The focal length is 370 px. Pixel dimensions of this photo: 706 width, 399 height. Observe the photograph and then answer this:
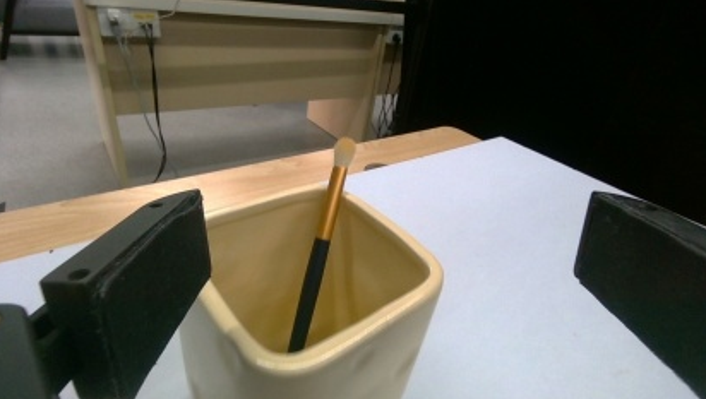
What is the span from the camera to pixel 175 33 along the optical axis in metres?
1.30

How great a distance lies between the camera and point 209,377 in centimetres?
13.8

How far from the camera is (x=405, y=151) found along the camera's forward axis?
559mm

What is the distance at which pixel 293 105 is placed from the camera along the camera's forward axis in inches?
103.66

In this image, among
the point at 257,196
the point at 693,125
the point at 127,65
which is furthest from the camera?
the point at 127,65

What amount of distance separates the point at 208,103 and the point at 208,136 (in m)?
0.61

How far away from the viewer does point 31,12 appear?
2.68 metres

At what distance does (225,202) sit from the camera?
0.38 metres

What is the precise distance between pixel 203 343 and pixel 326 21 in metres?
1.71

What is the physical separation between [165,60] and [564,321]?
1461 mm

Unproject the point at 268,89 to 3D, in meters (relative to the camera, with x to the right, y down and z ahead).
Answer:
(-0.373, -0.482, 1.631)

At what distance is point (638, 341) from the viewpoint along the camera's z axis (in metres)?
0.27

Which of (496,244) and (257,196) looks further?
(257,196)

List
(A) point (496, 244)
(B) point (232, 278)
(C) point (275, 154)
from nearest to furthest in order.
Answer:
(B) point (232, 278), (A) point (496, 244), (C) point (275, 154)

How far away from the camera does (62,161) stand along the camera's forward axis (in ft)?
5.45

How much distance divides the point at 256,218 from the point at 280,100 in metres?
1.63

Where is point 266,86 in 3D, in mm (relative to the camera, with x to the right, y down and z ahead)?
(-377, -493, 1618)

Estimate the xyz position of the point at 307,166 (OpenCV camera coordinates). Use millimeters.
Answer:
(-58, -42, 477)

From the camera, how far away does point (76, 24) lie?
9.270 feet

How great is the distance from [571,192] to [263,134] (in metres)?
1.92

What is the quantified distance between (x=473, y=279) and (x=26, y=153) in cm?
212.4

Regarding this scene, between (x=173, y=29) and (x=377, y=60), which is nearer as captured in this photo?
(x=173, y=29)

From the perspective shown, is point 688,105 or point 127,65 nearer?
point 688,105
